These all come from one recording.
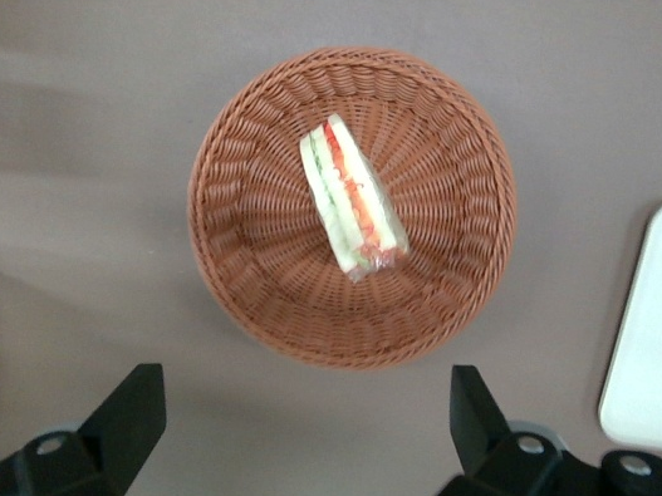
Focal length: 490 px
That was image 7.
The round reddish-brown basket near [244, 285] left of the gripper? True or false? True.
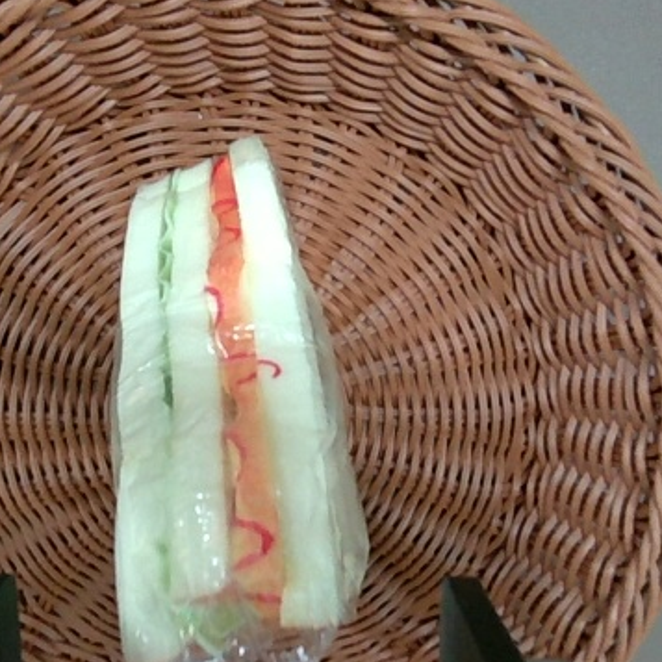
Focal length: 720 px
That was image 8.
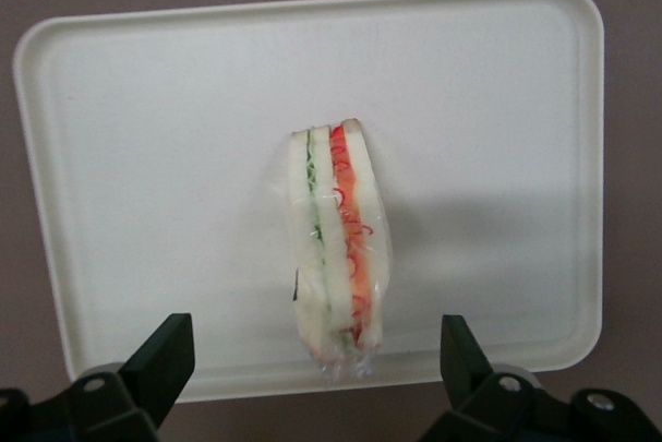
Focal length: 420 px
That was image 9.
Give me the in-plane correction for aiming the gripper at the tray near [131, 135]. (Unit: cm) Left: 13.5 centimetres / up: 6.5 centimetres.
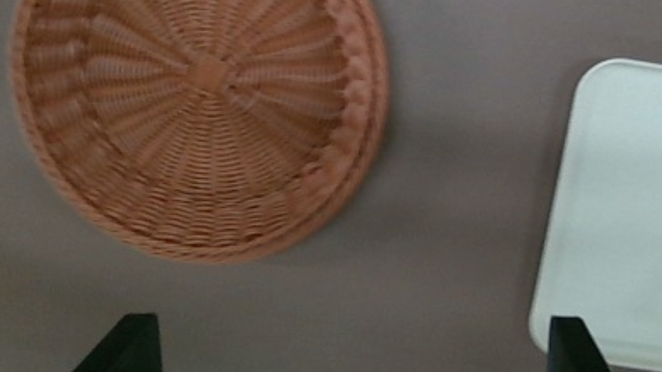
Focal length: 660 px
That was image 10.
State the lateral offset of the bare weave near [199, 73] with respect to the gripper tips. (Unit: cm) Left: 15.7 centimetres.
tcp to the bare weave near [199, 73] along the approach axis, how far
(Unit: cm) 38.5 centimetres.
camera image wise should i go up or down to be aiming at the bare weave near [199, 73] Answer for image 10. Up.
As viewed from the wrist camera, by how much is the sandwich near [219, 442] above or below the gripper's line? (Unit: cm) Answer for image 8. Up: 3.4 centimetres.
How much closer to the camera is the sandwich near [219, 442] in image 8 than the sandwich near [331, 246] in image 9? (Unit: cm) 6.2 centimetres.
